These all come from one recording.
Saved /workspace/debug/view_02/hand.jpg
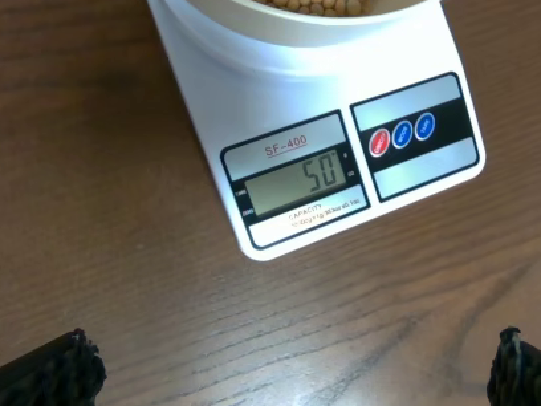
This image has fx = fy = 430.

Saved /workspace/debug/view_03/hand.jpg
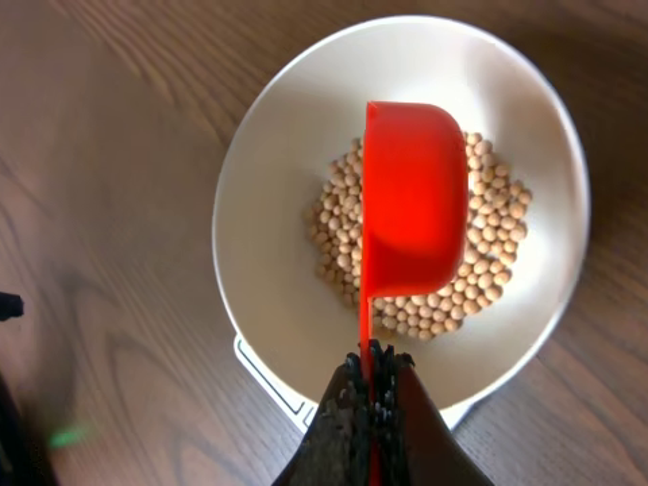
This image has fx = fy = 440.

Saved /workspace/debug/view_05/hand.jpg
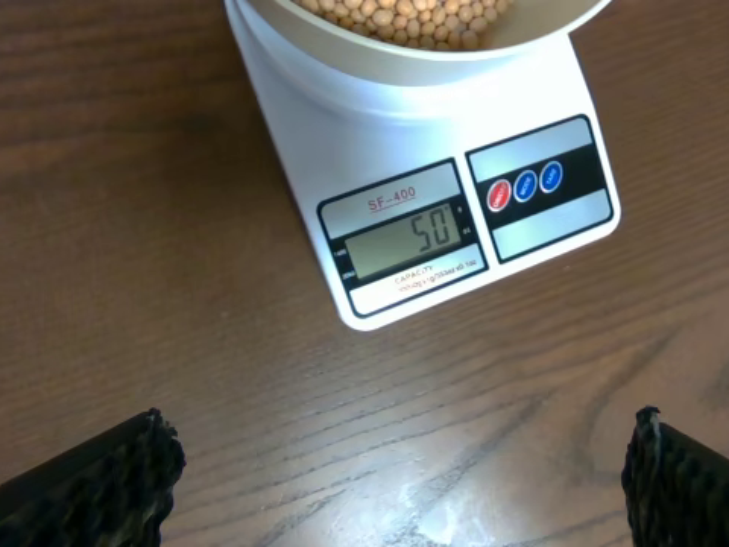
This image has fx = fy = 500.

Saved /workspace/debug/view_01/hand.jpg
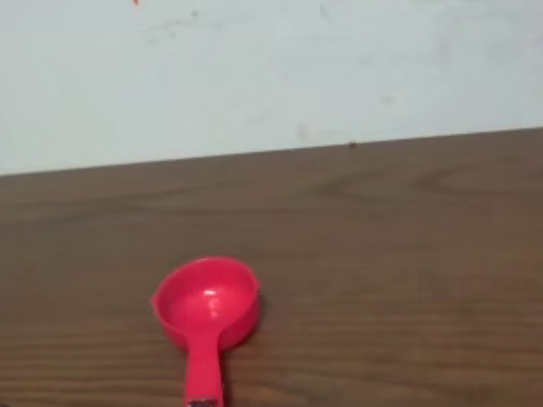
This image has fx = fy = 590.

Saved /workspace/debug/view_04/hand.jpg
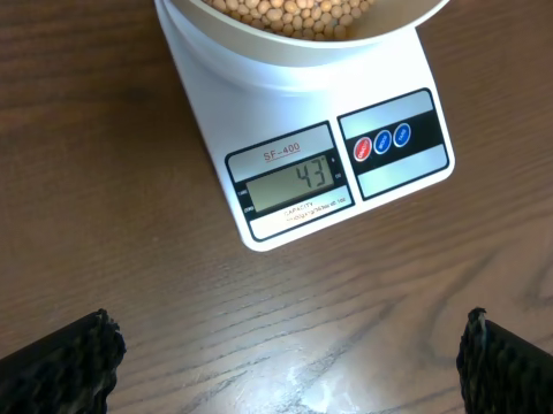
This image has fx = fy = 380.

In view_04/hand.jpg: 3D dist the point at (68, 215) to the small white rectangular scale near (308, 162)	144 mm
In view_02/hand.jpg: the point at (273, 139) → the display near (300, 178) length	24 mm
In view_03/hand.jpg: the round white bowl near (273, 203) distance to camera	240 mm
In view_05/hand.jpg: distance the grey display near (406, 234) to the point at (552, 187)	76 mm
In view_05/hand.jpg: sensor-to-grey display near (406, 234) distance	224 mm
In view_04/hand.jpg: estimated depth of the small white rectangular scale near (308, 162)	226 mm
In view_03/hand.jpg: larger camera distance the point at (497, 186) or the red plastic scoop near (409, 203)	the point at (497, 186)
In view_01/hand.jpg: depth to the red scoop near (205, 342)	341 mm
